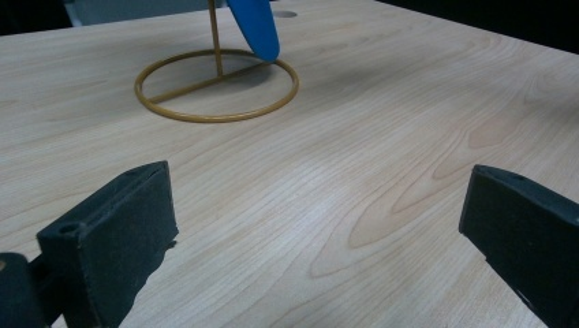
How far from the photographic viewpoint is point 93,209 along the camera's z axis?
0.062 m

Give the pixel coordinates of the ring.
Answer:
(217, 85)

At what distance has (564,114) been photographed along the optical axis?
0.287 m

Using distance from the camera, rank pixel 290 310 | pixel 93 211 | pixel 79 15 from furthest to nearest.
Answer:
pixel 79 15 > pixel 290 310 > pixel 93 211

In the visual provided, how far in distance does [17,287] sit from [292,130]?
20.5 centimetres

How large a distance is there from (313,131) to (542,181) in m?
0.168

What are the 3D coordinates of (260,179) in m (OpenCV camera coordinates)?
(-0.019, 0.010, 0.196)

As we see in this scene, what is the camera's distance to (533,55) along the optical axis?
1.374ft

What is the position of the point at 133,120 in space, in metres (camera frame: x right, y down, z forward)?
(-0.128, -0.036, 0.242)

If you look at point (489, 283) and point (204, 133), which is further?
point (204, 133)

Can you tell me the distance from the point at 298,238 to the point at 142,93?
20.5cm

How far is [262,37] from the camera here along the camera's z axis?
268 millimetres

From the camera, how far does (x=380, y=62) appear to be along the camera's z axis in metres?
0.367

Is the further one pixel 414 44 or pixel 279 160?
pixel 414 44

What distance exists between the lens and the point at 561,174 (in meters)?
0.216

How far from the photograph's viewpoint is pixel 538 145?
0.243 metres

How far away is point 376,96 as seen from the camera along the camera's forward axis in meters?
0.296

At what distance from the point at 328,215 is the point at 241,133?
101mm
